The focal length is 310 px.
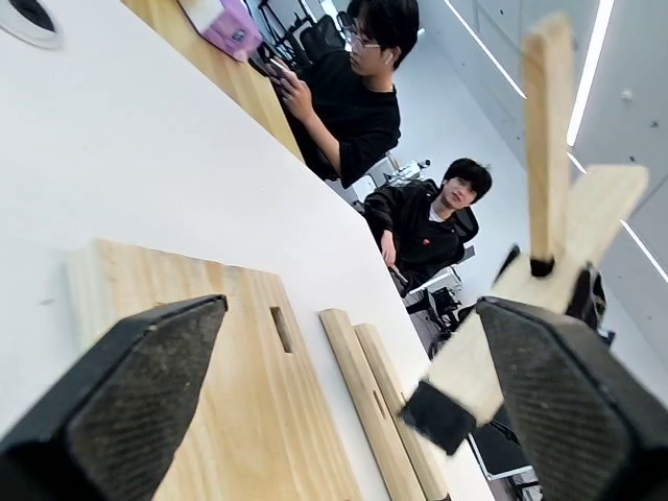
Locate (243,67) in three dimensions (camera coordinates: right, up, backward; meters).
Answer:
(-0.198, 0.408, -0.621)

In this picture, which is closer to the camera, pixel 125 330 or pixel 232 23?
pixel 125 330

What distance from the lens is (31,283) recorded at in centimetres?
14.5

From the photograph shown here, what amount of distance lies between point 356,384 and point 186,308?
28.7cm

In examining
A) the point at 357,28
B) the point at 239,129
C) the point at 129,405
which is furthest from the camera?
the point at 357,28

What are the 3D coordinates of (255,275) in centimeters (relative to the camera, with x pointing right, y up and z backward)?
(-7.1, 0.0, -24.9)

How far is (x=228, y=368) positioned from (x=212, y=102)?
358 millimetres

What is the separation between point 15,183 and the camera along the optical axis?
0.158 meters

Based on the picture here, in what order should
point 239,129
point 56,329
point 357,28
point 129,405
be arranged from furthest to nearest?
1. point 357,28
2. point 239,129
3. point 56,329
4. point 129,405

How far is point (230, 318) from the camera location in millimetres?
204

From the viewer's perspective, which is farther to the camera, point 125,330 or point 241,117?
point 241,117

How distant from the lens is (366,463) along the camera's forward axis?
0.307 m

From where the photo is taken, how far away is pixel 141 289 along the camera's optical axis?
160 millimetres

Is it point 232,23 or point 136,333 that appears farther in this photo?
point 232,23

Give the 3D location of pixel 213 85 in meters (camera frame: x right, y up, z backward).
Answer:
(-0.177, 0.257, -0.427)

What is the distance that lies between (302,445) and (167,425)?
159 mm

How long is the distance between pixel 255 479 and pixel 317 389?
0.293 ft

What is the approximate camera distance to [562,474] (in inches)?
2.43

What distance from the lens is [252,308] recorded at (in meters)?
0.227

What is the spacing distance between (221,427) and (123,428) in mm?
121

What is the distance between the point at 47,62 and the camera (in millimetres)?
208

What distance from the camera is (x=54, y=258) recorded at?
6.26 inches

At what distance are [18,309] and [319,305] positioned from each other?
27.7cm
